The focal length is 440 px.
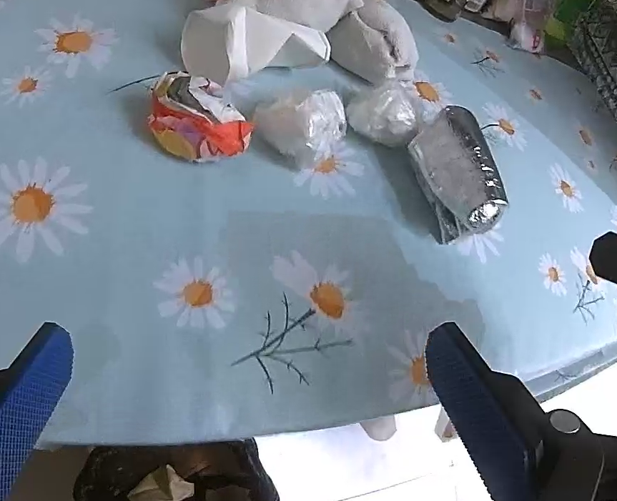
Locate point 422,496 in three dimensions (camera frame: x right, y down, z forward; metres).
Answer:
(0.355, 0.733, 1.142)

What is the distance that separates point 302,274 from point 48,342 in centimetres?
17.4

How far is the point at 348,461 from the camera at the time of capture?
1.102 metres

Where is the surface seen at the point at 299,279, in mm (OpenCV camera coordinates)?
(-5, 17, 252)

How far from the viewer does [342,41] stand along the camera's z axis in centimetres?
32.2

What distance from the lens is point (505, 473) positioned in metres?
0.075

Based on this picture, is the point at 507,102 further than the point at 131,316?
Yes

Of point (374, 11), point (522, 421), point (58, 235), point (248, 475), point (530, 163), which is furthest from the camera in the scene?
point (248, 475)

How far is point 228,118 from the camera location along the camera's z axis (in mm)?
241

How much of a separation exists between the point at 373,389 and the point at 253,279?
0.093m

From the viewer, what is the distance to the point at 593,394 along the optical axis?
4.775 ft

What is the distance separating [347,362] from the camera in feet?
0.798

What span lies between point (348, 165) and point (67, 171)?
0.185m

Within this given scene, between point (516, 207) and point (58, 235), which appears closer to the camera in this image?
point (58, 235)

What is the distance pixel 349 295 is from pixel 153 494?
46.9 cm

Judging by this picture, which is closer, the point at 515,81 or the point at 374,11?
the point at 374,11

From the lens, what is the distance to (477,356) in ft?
0.319

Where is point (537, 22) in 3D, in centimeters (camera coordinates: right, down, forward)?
(34.7, -31.6, 51.9)

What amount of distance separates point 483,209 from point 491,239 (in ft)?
0.231

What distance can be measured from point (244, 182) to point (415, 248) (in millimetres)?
124

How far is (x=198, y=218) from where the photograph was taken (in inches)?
9.54

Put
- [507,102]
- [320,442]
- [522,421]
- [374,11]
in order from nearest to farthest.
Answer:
[522,421] < [374,11] < [507,102] < [320,442]

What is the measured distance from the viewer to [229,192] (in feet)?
0.844
